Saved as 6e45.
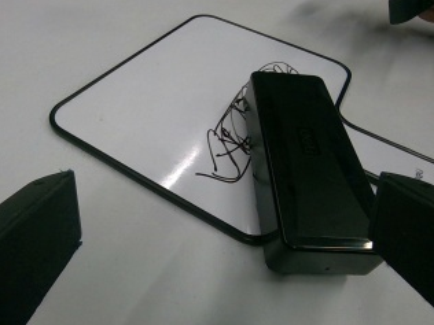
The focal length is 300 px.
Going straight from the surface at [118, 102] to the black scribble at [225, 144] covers 8 cm.
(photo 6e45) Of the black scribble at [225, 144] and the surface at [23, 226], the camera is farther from the black scribble at [225, 144].
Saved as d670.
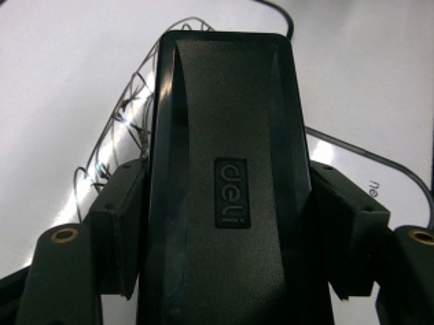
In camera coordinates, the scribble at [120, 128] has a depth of 14 cm.
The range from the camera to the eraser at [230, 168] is 8 cm.
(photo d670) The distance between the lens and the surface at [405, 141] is 17 cm.
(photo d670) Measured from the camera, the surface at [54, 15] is 17 cm away.
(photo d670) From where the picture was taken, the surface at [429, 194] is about 15 cm away.
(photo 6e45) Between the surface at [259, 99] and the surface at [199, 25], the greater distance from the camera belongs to the surface at [199, 25].
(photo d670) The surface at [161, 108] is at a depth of 9 cm.
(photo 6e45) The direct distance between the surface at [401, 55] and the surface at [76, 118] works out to 32 cm.
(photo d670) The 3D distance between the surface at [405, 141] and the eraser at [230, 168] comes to 13 cm.
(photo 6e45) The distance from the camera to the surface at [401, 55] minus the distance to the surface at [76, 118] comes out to 13 cm.
